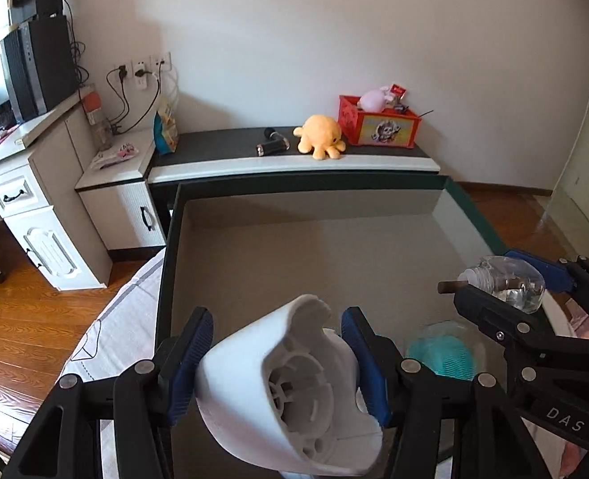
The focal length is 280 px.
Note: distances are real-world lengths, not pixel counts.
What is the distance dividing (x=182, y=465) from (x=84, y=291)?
1.19 metres

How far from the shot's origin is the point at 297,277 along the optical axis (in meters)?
0.23

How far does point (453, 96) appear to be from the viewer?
1.21m

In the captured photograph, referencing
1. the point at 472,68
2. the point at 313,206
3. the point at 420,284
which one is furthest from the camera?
the point at 472,68

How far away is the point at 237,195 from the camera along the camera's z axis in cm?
23.4

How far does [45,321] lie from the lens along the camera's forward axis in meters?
0.79

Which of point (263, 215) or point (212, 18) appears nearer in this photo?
point (263, 215)

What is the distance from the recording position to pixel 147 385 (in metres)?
0.06

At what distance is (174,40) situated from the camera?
805mm

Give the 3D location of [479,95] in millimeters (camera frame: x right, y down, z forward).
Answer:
(1134, -861, 1212)

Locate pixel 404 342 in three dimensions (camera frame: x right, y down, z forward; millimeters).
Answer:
(86, 79, 192)

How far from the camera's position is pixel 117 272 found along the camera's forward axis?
1.03m

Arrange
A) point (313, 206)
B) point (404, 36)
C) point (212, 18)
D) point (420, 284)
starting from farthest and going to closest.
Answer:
point (404, 36), point (212, 18), point (313, 206), point (420, 284)

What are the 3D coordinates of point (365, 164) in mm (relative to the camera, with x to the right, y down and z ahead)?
(274, -285, 998)

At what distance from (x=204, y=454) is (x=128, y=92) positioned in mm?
1244

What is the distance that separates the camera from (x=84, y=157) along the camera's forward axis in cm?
80.9

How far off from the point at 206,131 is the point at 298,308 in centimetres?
121.5

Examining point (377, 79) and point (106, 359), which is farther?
point (377, 79)

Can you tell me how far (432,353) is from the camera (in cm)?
16.1

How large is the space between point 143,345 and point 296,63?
1178mm

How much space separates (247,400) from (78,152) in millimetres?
1132

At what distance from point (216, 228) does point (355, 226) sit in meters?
0.14

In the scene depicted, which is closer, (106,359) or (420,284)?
(106,359)
